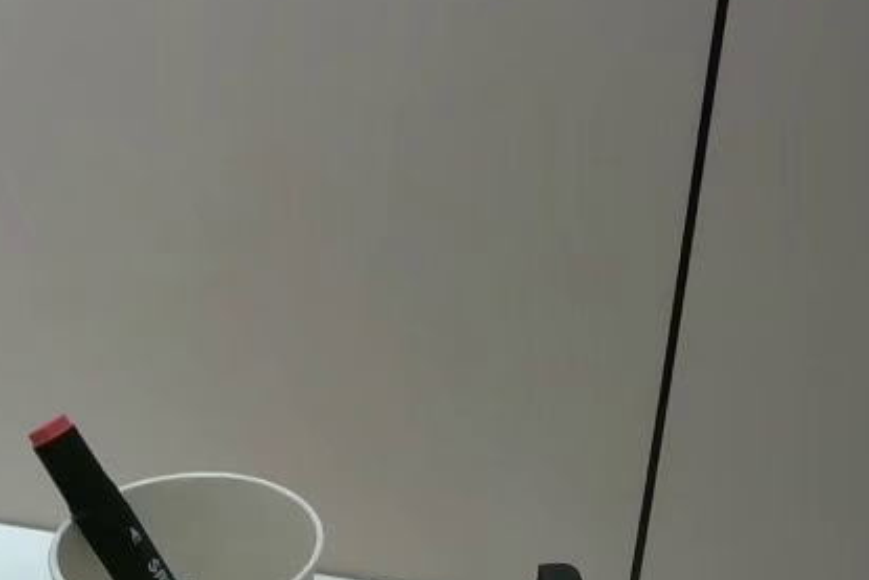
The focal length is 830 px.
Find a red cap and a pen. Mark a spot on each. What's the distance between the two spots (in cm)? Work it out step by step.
Red cap: pixel (53, 428), depth ~ 27.9 cm
Pen: pixel (114, 532), depth ~ 28.1 cm
Difference in the image plane ~ 4.1 cm
Depth difference = 28.1 - 27.9 = 0.2 cm
Distance = sqrt(difference in the image plane**2 + depth difference**2) = sqrt(4.1**2 + 0.2**2) = 4.1 cm
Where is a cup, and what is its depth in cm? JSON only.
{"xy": [239, 537], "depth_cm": 31.3}
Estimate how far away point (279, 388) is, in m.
0.42
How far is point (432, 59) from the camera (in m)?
0.34
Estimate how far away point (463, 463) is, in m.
0.41
